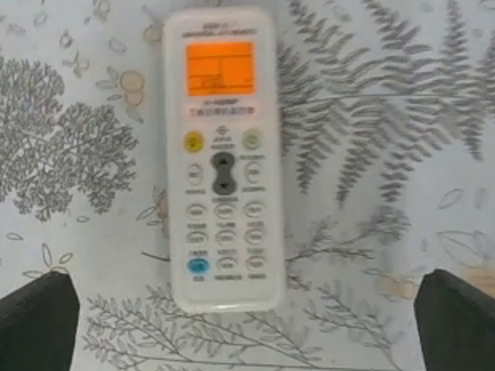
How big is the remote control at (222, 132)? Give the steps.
Real size ≈ 13.0 cm
Edges: (219, 9), (228, 311)
Apparent size = √((228 − 219)² + (311 − 9)²) = 302 px
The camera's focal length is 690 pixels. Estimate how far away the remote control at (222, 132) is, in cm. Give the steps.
Distance = focal length × real size ÷ apparent size = 690 × 13.0 ÷ 302 = 29.7 cm
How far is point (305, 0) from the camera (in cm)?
32.0
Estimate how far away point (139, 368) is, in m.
0.317
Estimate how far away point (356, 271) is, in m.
0.316
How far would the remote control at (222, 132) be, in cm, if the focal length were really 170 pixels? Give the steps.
Distance = focal length × real size ÷ apparent size = 170 × 13.0 ÷ 302 = 7.3 cm
